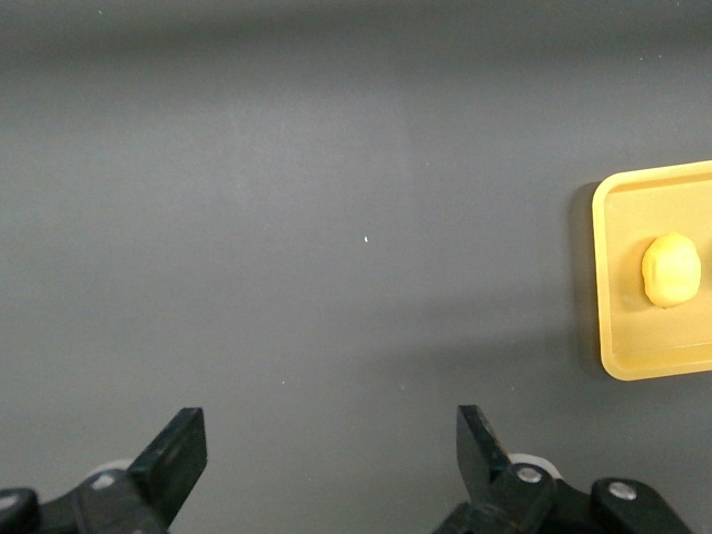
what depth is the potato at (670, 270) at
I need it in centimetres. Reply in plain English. From the viewpoint of this photo, the potato at (670, 270) is 50.8cm away.
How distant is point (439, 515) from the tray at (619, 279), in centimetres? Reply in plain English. The vector from the tray at (619, 279) to point (439, 515) has a length of 40.3cm.
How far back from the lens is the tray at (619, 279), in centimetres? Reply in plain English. The tray at (619, 279) has a depth from the camera of 55.6cm.
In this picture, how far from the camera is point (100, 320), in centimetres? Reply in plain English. The distance between the lens and point (100, 320) is 56.7cm.
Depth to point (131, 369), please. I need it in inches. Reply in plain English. From where the picture was taken, point (131, 369) is about 22.7in away.
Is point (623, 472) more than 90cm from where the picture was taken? No
